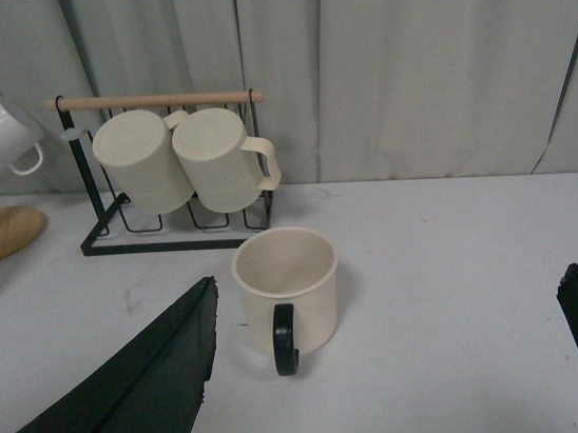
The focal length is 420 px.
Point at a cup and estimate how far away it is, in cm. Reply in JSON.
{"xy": [285, 267], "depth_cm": 44.3}
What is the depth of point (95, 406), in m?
0.067
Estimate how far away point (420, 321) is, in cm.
41.9
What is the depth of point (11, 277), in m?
0.486
